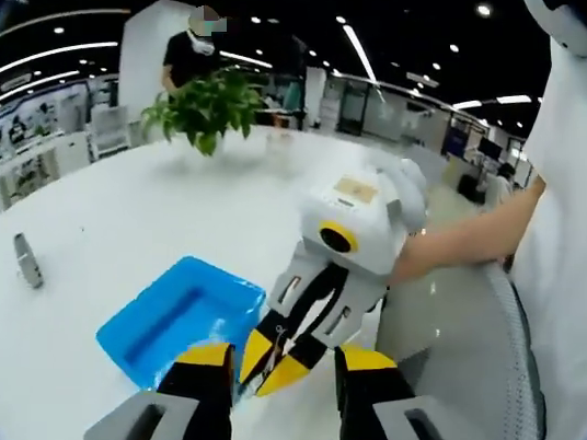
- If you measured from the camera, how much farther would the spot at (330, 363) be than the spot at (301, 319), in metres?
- Roughly 0.046m farther from the camera.
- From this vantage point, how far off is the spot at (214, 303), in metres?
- About 0.275m.
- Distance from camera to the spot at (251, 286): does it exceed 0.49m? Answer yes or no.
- no
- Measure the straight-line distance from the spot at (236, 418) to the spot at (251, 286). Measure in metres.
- Roughly 0.148m in a straight line.
